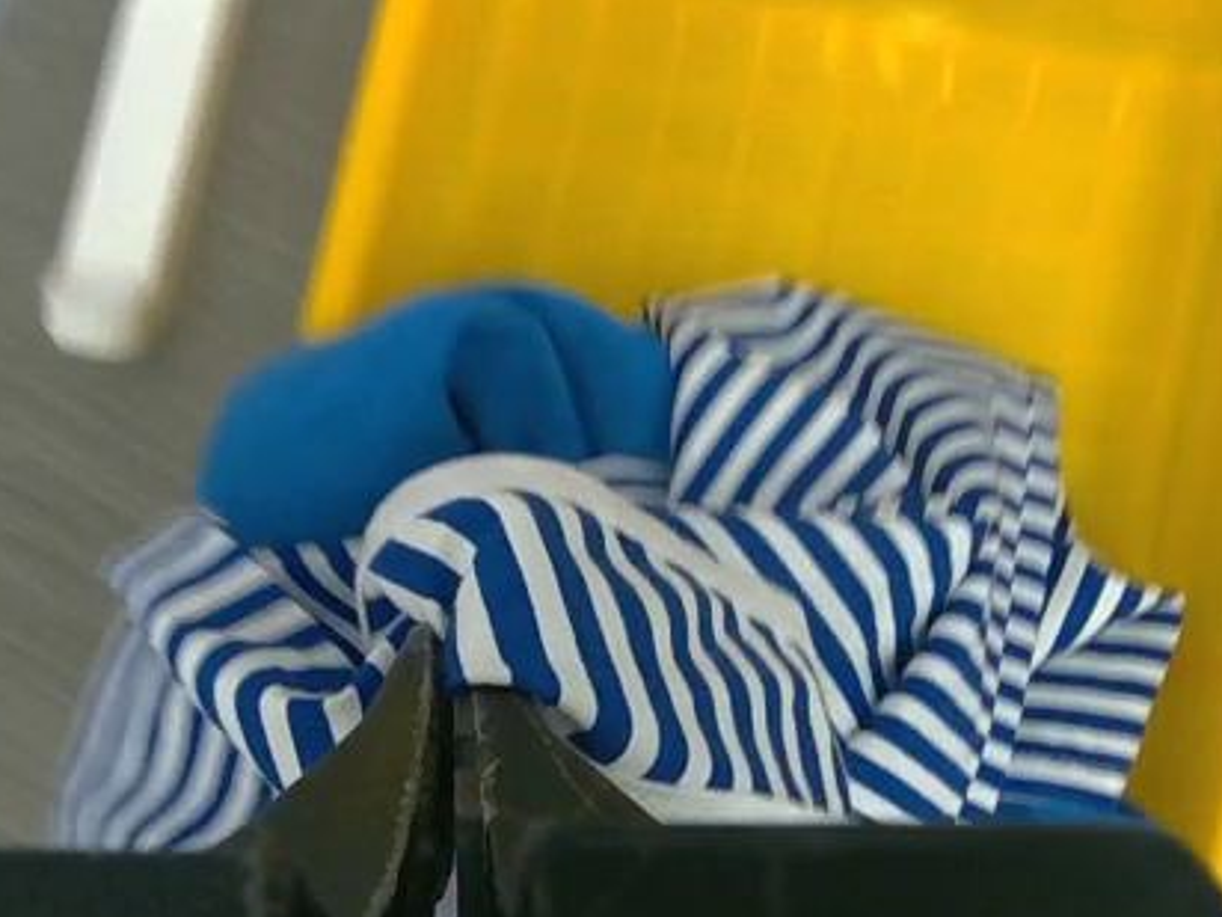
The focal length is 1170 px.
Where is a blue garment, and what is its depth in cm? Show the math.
Pixel: (476, 369)
Endpoints: (206, 463), (661, 351)
Size in pixels = sqrt((661 - 206)^2 + (463 - 351)^2) = 469 px
Actual size ≈ 10.2 cm
Distance from the camera = focal length * actual size / size in pixels = 1170 * 10.2 / 469 = 25.4 cm
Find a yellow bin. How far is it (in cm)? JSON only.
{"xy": [1078, 102], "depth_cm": 33.2}
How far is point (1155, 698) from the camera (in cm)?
29.1
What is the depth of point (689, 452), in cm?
24.7
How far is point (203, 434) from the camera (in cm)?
35.9
